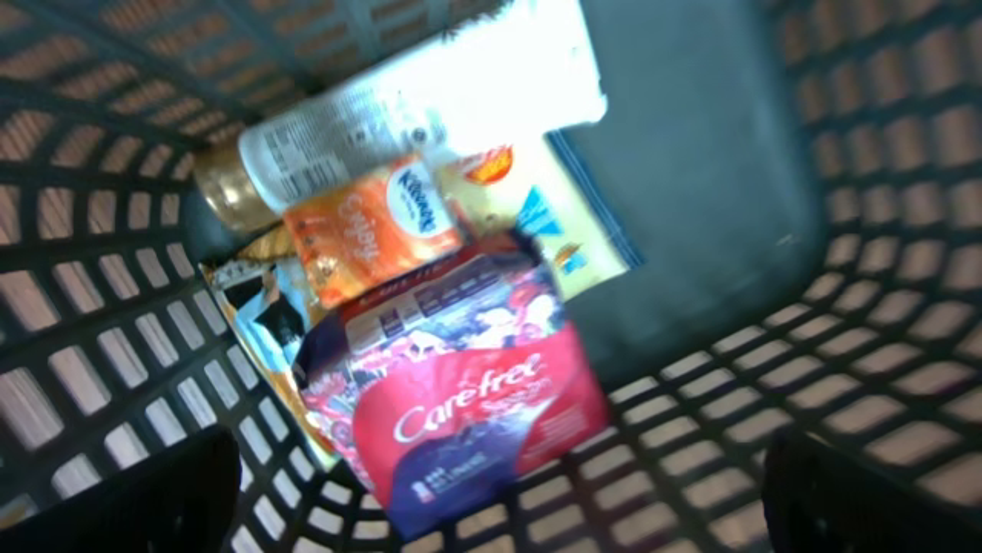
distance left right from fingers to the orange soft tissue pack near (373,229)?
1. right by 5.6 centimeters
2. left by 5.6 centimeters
2
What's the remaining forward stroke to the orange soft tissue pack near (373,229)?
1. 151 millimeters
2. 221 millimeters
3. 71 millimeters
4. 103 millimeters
1
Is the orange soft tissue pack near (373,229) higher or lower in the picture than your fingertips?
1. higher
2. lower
1
